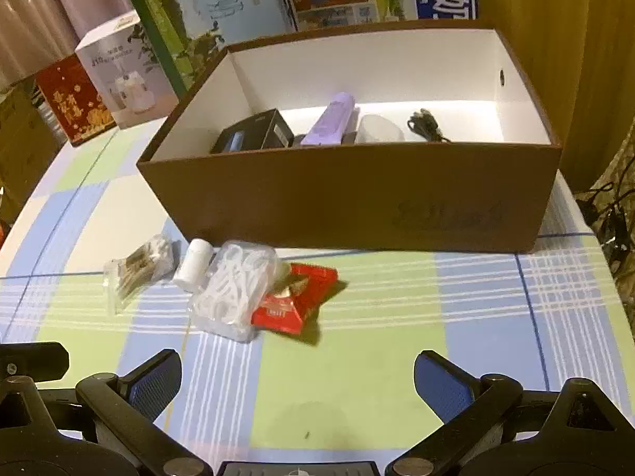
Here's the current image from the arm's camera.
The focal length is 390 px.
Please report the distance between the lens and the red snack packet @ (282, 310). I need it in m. Around 0.306 metres.
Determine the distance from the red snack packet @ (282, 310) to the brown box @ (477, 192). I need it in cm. Around 17.4 centimetres.
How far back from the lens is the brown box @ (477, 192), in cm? Around 26.4 centimetres.
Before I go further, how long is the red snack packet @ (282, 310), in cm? Around 6.7 centimetres.
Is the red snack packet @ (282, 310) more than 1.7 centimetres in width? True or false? True.
